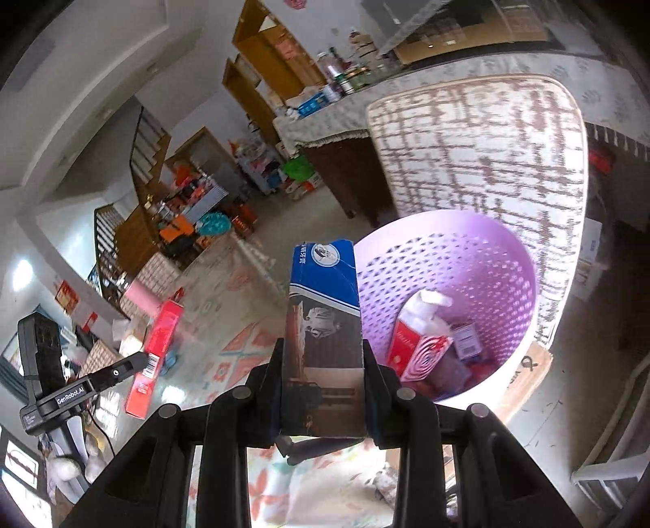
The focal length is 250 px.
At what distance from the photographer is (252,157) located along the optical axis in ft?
12.220

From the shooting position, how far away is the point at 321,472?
0.217m

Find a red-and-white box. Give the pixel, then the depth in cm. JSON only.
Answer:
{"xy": [419, 345], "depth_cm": 29.6}

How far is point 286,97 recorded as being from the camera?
2.208 meters

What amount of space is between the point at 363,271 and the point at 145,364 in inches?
10.54

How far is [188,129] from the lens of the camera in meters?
3.770

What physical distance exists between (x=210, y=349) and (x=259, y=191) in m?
4.470

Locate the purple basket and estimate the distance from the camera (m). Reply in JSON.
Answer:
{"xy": [508, 268], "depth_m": 0.200}

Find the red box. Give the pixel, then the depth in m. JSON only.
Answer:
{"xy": [157, 341], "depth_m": 0.211}

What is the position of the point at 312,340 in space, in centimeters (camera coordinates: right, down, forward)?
(-0.3, 2.4, 9.8)

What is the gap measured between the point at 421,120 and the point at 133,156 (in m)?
5.612

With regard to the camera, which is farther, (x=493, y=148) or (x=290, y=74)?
(x=290, y=74)

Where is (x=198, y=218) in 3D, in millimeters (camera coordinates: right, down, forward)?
(-1560, -793, 2859)

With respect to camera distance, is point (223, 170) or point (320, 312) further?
point (223, 170)

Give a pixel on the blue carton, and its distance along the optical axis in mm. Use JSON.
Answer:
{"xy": [323, 325], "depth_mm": 102}

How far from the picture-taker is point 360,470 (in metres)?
0.293

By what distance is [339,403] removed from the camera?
0.274 feet

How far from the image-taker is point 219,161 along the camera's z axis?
4375 mm

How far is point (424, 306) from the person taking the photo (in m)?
0.309

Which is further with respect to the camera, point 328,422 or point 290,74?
point 290,74

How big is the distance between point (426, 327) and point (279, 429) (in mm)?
264
